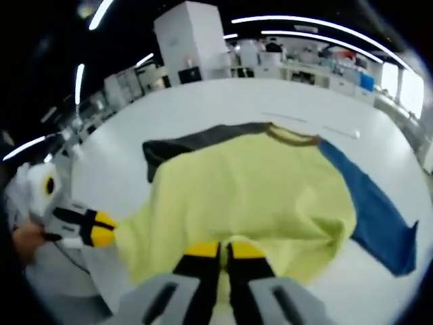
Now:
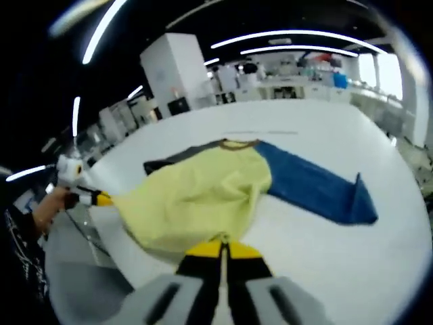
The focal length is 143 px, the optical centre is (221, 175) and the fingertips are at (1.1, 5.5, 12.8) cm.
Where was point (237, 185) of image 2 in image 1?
[315, 216]
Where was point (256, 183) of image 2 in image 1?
[343, 223]
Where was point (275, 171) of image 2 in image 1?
[355, 201]
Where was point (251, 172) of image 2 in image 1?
[330, 195]
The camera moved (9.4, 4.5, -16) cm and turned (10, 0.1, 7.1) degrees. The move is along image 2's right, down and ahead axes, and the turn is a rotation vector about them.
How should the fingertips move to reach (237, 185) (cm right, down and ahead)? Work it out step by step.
Same point in image 1: (315, 216)
Lens distortion: too large to triangulate
Estimated depth ≈ 29.9 cm
Right of the camera ≈ 3.5 cm
Down from the camera ≈ 2.1 cm
From the fingertips = (right, down, depth) − fingertips = (3.5, 2.1, 29.9) − (1.1, 5.5, 12.8) = (2.4, -3.4, 17.1) cm
Between the fingers? no
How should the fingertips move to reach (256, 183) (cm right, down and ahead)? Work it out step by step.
Same point in image 1: (343, 223)
Lens distortion: too large to triangulate
Estimated depth ≈ 27.8 cm
Right of the camera ≈ 6.9 cm
Down from the camera ≈ 1.7 cm
From the fingertips = (right, down, depth) − fingertips = (6.9, 1.7, 27.8) − (1.1, 5.5, 12.8) = (5.8, -3.8, 15.0) cm
Between the fingers? no
